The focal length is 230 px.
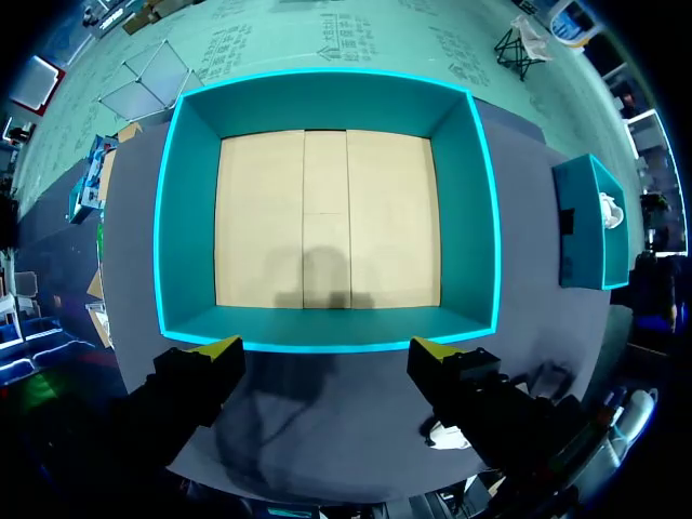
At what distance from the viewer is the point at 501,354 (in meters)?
0.351

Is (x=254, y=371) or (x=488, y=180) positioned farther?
(x=254, y=371)

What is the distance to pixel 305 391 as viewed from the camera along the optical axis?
1.109ft

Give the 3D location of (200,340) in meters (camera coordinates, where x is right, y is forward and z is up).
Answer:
(-0.137, 0.190, -0.082)

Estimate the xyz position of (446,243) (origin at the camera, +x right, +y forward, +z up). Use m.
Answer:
(0.162, 0.314, 0.022)

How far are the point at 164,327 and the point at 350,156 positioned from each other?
337 mm

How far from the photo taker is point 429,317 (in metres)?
0.269

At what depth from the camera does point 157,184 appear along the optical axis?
1.044 feet

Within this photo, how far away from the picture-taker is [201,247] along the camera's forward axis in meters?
0.280

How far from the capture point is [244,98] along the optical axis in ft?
0.708

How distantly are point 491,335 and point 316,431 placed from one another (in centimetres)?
38.0

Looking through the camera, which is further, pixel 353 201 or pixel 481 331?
pixel 353 201

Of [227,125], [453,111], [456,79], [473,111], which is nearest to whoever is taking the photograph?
[473,111]

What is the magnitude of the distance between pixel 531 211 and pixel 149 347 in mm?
845

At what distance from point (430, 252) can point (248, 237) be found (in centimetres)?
27.7

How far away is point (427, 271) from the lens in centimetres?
33.2

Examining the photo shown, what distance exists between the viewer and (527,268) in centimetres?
34.9

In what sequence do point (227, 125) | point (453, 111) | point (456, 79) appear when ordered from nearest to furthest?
point (453, 111), point (227, 125), point (456, 79)

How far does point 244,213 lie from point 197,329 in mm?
182

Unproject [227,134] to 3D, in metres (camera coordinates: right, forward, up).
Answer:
(-0.175, 0.297, 0.199)

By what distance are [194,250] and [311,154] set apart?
0.219 meters

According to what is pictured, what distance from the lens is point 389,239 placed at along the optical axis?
0.329 metres
